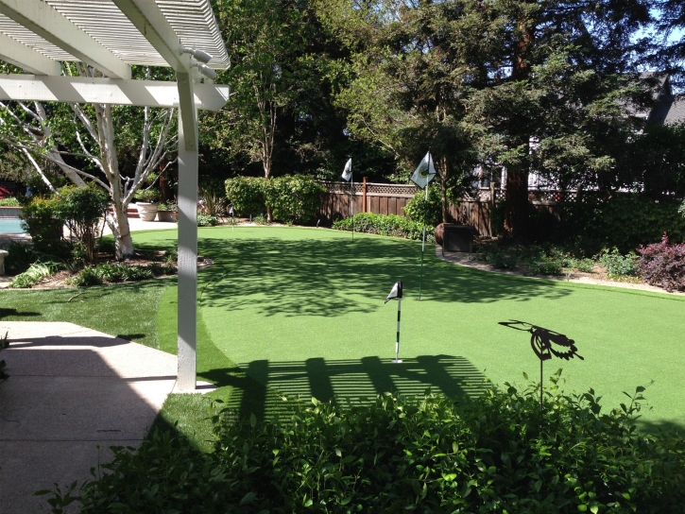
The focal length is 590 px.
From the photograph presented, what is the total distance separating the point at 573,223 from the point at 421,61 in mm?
5395

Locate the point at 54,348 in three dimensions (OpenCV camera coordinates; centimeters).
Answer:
(-303, 96, 620)

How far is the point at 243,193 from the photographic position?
69.9 ft

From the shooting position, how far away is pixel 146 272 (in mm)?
10594

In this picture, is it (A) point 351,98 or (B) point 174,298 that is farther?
(A) point 351,98

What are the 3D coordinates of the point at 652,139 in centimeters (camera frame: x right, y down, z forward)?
(691, -262, 1315)

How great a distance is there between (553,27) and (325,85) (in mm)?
10732

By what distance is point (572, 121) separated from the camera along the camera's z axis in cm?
1295

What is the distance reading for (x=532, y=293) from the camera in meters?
10.1

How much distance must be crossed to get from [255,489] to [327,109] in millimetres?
21743

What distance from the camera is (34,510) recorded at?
3.23m

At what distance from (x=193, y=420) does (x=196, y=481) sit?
1.76m

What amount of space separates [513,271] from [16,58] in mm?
9913

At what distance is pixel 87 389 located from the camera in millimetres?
5094

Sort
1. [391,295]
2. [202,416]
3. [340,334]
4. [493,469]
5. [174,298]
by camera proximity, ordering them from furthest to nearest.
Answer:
[174,298]
[340,334]
[391,295]
[202,416]
[493,469]

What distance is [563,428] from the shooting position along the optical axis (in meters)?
3.21

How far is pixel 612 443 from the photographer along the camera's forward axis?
3.10m

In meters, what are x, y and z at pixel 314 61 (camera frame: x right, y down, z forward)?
(-0.98, -6.76, 20.42)

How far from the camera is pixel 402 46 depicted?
50.5 feet

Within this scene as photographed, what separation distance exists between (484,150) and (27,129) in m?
9.07

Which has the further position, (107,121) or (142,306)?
(107,121)

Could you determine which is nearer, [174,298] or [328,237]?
[174,298]

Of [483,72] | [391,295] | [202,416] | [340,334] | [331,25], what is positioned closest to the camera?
[202,416]
